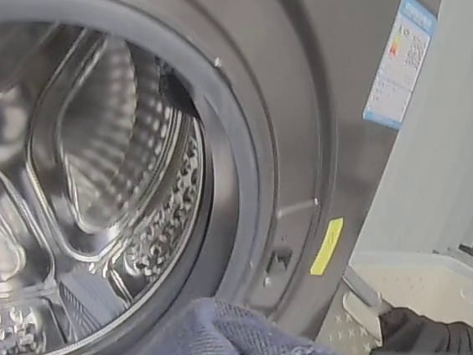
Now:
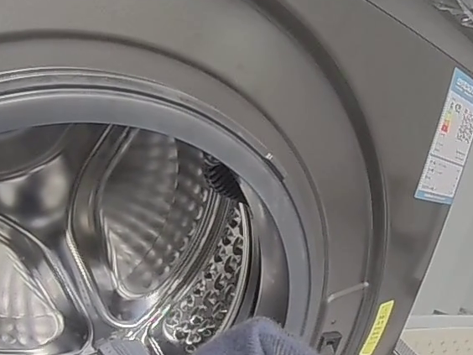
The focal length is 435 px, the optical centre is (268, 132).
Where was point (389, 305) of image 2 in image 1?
[338, 223]
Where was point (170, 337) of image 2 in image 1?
[131, 270]
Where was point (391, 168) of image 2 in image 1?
[339, 86]
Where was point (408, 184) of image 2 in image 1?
[355, 103]
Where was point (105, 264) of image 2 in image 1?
[65, 196]
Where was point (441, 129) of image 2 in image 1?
[389, 52]
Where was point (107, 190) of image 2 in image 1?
[66, 123]
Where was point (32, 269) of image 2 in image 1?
out of view
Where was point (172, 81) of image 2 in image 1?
out of view
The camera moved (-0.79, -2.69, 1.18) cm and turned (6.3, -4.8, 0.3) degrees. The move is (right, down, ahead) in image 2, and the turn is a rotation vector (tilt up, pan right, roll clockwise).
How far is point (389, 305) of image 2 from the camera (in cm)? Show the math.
Same point in image 1: (338, 223)
Lens distortion: too large to triangulate
Estimated depth ≈ 35.7 cm
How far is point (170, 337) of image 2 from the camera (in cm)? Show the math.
Same point in image 1: (131, 270)
Lens distortion: too large to triangulate
Estimated depth ≈ 54.0 cm
